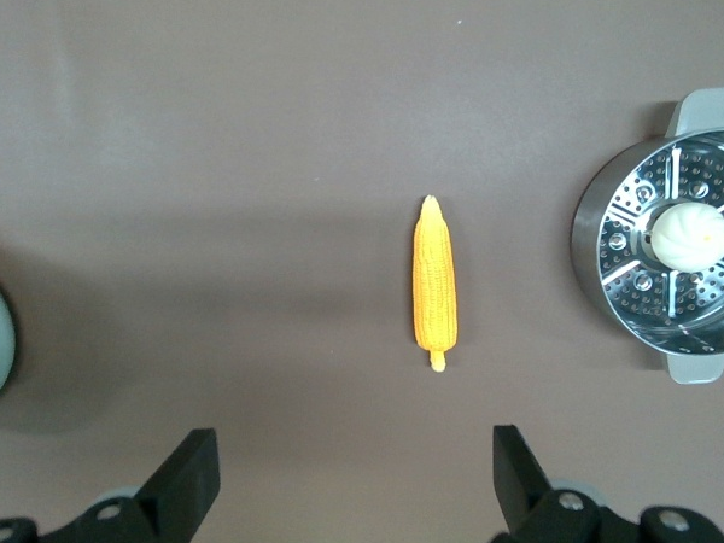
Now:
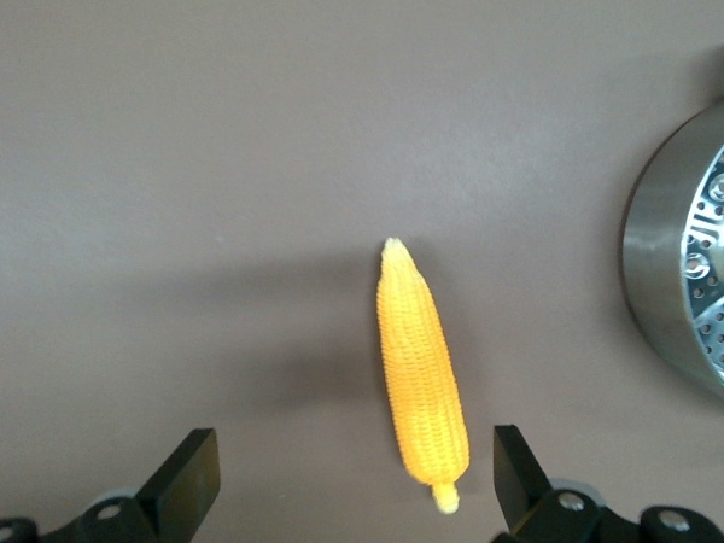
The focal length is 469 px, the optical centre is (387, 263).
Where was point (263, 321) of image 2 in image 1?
[338, 237]
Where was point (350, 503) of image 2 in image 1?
[376, 361]
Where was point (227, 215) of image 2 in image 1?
[325, 164]
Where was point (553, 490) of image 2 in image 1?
on the gripper
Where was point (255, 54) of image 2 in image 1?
[358, 62]
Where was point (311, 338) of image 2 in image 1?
[367, 252]
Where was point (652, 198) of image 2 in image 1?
[593, 194]
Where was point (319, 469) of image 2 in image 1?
[359, 337]
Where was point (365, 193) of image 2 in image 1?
[416, 163]
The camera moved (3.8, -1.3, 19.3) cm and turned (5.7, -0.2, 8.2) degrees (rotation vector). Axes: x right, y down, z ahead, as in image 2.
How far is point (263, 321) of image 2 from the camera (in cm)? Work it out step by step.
In image 1: (338, 237)
Lens distortion: small
With the camera's turn undone = (338, 237) rotated by (-5.7, 0.2, -8.2) degrees = (340, 291)
Shift in x = 340 − 263 = 77 px
Pixels from centre = 340 − 387 = -47 px
Depth = (focal length × move right − pixels from centre × move ahead) / shift = (469 × 3.8 − (-47) × 19.3) / 77 = (1782.2 − (-907.1)) / 77 = 2689.3 / 77 = 34.9 cm
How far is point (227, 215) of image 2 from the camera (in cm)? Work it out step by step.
In image 1: (325, 164)
Lens distortion: small
With the camera's turn undone = (325, 164) rotated by (-5.7, 0.2, -8.2) degrees = (318, 221)
Shift in x = 318 − 227 = 91 px
Pixels from centre = 318 − 387 = -69 px
Depth = (focal length × move right − pixels from centre × move ahead) / shift = (469 × 3.8 − (-69) × 19.3) / 91 = (1782.2 − (-1331.7)) / 91 = 3113.9 / 91 = 34.2 cm
